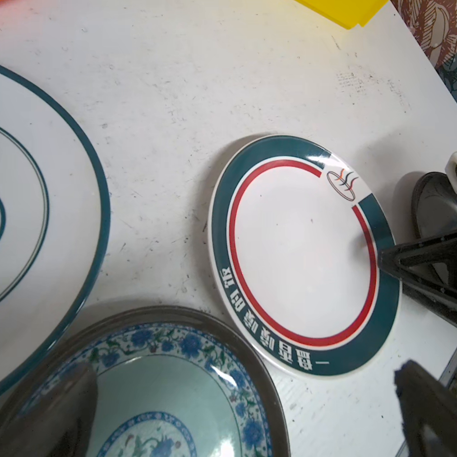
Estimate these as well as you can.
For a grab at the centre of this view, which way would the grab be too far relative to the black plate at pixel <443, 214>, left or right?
left
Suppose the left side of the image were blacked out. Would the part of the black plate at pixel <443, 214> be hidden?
no
